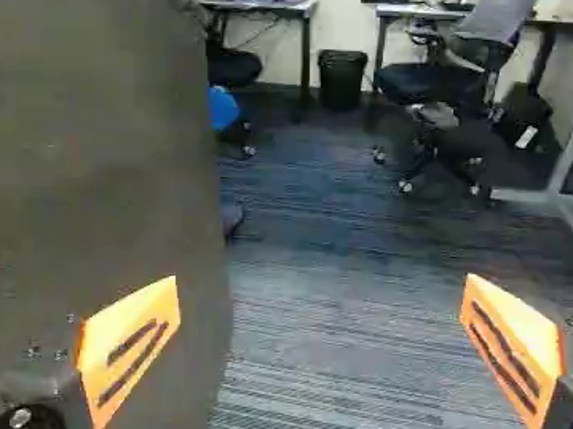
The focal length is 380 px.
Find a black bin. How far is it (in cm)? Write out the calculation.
Location: (340, 67)
Edge pixels: (320, 80), (361, 80)
Span in the image = 361 - 320 = 41 px
Real span ≈ 31.8 cm
Distance from the camera = focal length × real span / span in the image = 380 × 31.8 / 41 = 294.7 cm
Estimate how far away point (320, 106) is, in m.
3.047
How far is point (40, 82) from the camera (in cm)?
35.1
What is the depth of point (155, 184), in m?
0.603
